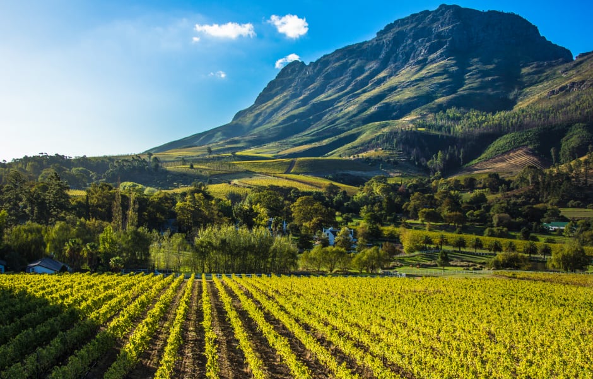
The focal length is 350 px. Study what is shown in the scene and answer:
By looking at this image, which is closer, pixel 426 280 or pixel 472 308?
pixel 472 308

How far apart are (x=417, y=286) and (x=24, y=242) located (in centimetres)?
7160

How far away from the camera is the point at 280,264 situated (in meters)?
74.6

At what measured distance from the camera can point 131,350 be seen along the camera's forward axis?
814 inches

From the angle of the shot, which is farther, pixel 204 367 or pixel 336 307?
pixel 336 307

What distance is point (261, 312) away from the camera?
107ft

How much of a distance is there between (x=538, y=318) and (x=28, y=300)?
48991 mm

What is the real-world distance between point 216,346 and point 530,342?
2327 centimetres

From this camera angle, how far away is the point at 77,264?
67750mm

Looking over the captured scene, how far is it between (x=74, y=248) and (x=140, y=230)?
39.8ft

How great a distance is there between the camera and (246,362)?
22422 mm

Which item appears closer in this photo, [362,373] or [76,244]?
[362,373]

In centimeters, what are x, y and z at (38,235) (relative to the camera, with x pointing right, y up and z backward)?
(-5082, -900, -6981)

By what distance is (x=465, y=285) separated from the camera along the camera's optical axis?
181 feet

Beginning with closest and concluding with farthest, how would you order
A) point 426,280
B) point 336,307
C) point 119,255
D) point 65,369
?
point 65,369 → point 336,307 → point 426,280 → point 119,255

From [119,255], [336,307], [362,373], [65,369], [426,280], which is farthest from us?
[119,255]

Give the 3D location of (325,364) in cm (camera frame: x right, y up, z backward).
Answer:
(181, -1101, -2241)

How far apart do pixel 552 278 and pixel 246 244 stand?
58.1m

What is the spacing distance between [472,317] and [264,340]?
67.0 ft

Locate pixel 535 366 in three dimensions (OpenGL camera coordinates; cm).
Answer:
(1390, -1030, -2066)

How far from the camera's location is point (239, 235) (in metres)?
74.0

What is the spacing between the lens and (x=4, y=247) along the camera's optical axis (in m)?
65.2

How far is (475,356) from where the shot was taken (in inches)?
920
